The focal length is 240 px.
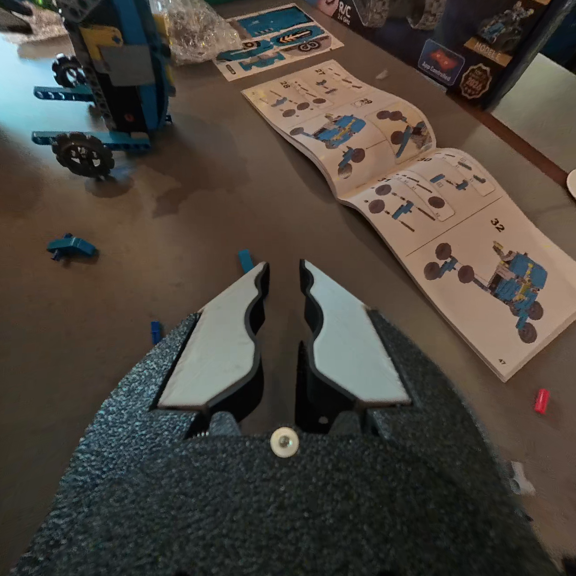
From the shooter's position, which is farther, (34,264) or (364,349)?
(34,264)

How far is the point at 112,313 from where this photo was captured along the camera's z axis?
0.175m

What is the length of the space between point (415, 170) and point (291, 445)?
0.249 metres

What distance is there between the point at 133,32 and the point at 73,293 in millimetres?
194

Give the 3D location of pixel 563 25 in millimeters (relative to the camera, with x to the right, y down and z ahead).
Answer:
(1260, -1200, 1107)

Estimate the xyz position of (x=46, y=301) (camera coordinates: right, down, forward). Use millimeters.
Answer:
(-178, 10, 178)

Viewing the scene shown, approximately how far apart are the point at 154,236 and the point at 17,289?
0.338ft

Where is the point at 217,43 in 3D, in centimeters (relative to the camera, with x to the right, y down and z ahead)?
(-7.9, -27.2, 26.9)

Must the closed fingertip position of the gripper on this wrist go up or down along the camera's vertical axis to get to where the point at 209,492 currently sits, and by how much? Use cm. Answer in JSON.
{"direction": "down", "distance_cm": 5.3}

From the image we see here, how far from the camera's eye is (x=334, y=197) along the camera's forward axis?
0.222 metres

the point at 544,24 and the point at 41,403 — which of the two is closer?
the point at 41,403

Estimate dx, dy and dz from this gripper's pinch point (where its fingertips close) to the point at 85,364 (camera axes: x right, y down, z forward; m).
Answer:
(-0.134, 0.066, 0.009)

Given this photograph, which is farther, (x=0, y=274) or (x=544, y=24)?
(x=544, y=24)

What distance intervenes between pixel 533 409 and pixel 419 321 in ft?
0.280

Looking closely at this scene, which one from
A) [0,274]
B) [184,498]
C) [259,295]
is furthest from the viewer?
[0,274]

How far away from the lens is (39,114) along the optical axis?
0.836ft

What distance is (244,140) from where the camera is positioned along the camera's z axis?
0.248 m

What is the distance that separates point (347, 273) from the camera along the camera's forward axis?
19.2cm

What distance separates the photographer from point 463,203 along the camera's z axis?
8.18 inches

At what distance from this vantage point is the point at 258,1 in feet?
1.183

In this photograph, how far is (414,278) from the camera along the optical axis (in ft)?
0.612

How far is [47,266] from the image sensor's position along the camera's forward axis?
18.8 centimetres

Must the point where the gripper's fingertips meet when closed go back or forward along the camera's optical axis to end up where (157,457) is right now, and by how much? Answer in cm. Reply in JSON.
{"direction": "back", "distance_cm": 10.3}

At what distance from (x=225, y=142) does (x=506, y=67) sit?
11.32 inches

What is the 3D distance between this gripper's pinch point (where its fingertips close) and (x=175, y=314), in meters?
0.091

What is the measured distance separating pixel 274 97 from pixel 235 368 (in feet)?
1.020

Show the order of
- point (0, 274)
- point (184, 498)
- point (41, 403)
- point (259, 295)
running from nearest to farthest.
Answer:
1. point (184, 498)
2. point (259, 295)
3. point (41, 403)
4. point (0, 274)
